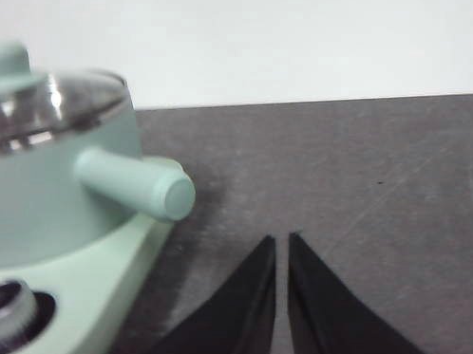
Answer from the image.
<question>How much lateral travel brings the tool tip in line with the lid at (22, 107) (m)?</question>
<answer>Approximately 0.170 m to the left.</answer>
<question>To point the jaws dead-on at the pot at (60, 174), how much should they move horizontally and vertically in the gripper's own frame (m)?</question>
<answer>It's 0.143 m to the left and 0.045 m down in the gripper's frame.</answer>
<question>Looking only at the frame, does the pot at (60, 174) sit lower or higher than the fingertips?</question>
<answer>The pot at (60, 174) is higher in the frame.</answer>
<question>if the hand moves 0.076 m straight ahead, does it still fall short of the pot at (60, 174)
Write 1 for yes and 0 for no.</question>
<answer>1</answer>
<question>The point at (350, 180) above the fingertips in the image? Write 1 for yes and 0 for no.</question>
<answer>1.</answer>
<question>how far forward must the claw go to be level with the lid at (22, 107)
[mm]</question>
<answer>170 mm along the approach axis.</answer>
